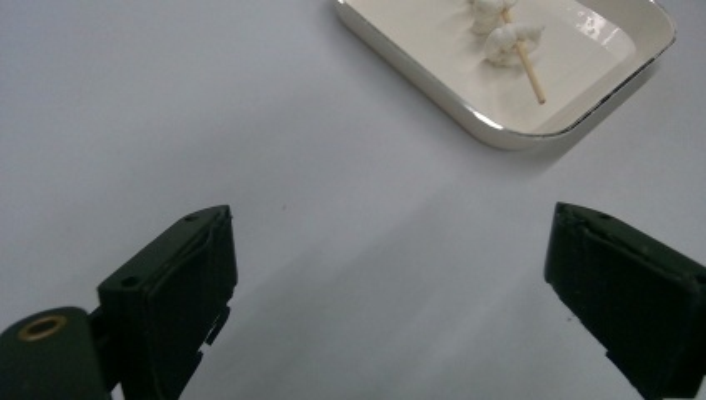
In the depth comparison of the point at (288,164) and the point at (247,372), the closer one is the point at (247,372).
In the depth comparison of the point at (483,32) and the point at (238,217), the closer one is the point at (238,217).
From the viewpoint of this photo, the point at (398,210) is 5.7 in away.
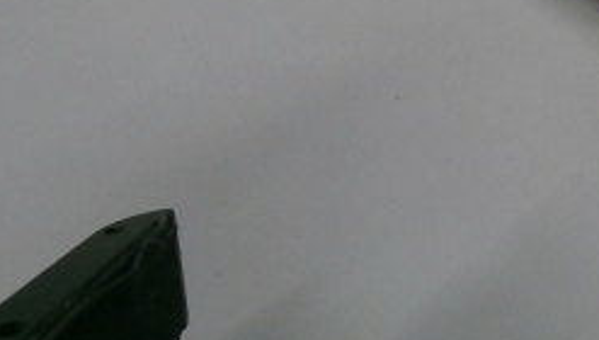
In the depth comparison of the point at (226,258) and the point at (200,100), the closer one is the point at (226,258).
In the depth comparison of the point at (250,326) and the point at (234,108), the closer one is the point at (250,326).
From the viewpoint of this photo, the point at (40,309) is 2.5 in away.
